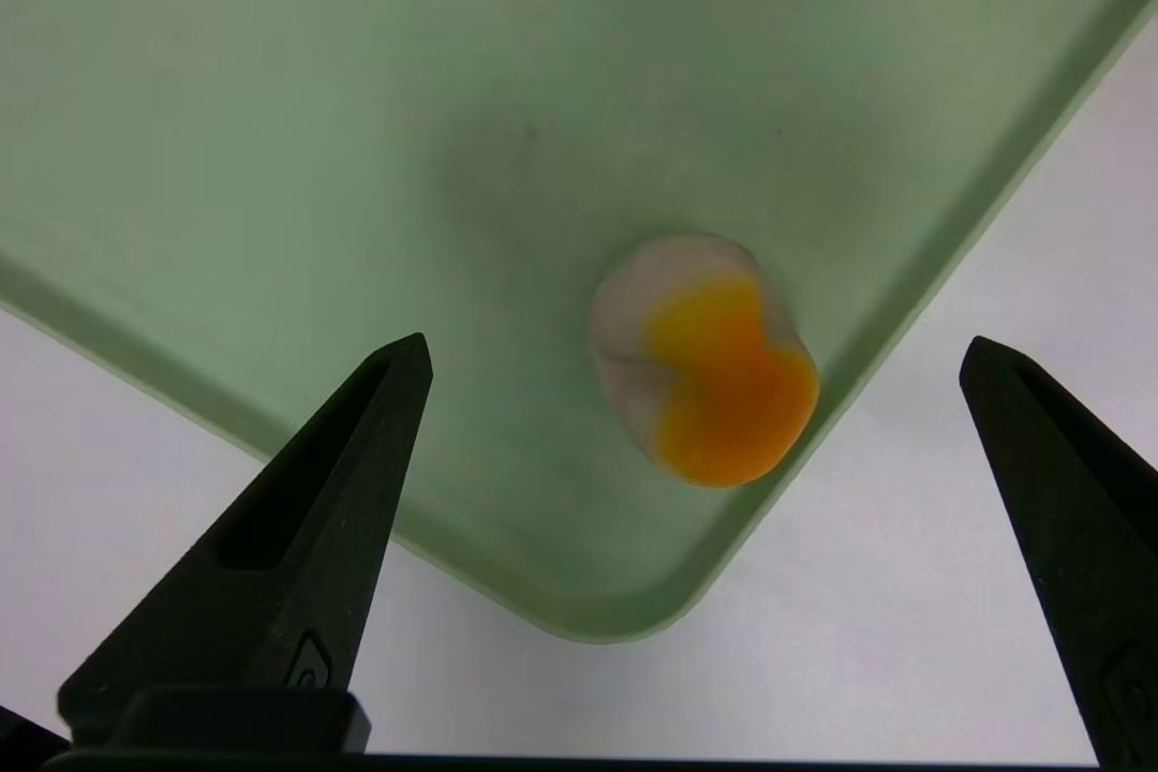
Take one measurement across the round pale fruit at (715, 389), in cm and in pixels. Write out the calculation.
Actual size ≈ 6.2 cm
Edges: (635, 248), (764, 473)
Size in the image = √((764 - 635)² + (473 - 248)²) = 259 px
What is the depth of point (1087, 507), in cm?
8.5
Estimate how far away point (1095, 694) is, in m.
0.082
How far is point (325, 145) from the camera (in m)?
0.184
